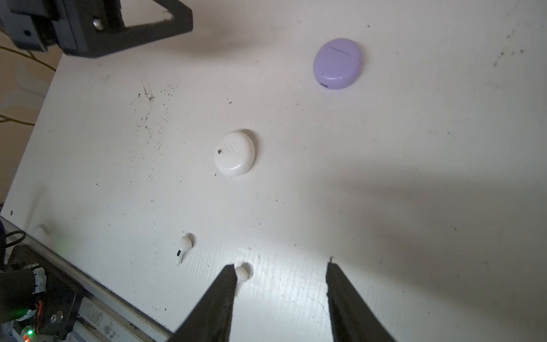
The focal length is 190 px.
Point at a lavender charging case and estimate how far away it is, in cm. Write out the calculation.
Location: (339, 58)
Edge pixels: (337, 38), (337, 89)
Size in the image = 89 - 38 = 51 px
Actual size ≈ 5.4 cm
Depth = focal length × actual size / size in the image = 190 × 5.4 / 51 = 20.1 cm
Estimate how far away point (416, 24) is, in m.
0.201
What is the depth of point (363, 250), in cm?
17.4
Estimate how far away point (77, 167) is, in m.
0.333
